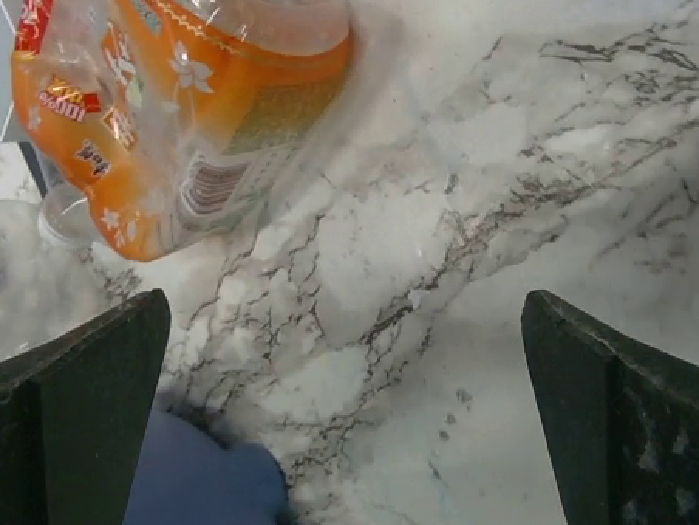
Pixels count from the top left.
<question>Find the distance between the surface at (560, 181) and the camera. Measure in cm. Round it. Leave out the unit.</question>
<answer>17</answer>
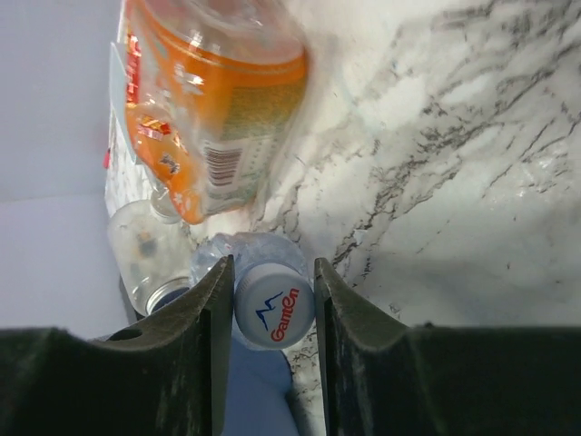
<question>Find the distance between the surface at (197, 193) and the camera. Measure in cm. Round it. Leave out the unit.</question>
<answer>23</answer>
